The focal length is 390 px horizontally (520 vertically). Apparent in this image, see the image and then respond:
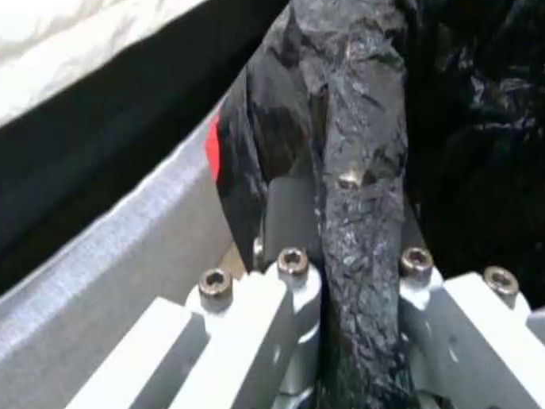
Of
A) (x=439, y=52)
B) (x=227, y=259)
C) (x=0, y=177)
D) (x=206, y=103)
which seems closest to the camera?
(x=439, y=52)

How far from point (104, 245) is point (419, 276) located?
403mm

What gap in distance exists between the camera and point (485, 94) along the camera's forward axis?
0.173m

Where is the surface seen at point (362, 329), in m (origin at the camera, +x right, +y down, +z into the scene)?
(0.020, 0.021, 0.087)

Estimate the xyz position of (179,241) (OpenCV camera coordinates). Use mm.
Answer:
(-121, 35, 520)

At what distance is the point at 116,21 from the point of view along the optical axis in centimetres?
36.5

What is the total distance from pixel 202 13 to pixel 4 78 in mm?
268

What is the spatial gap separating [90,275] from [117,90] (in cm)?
15.0

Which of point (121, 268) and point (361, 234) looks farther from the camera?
point (121, 268)

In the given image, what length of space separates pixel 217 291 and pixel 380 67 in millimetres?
63

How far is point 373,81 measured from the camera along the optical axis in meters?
0.104

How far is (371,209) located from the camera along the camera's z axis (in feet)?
0.311

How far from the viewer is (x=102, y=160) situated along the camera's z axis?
43.3 cm

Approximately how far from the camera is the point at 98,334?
44.5cm

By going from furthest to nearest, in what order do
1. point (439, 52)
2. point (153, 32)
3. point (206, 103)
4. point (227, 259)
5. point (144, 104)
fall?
1. point (227, 259)
2. point (206, 103)
3. point (144, 104)
4. point (153, 32)
5. point (439, 52)

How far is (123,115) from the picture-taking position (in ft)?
1.454

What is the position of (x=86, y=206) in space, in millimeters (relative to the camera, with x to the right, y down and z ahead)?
(-199, 1, 427)

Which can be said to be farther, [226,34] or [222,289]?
[226,34]

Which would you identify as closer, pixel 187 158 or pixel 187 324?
pixel 187 324

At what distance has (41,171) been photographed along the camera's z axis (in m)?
0.379

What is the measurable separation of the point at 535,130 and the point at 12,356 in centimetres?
42.7

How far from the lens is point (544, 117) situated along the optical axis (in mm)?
178

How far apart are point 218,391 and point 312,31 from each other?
0.080m
